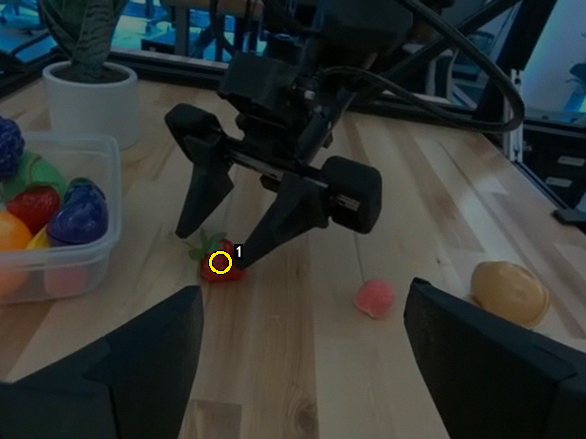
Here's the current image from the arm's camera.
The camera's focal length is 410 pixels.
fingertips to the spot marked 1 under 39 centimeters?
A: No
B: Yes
B: Yes
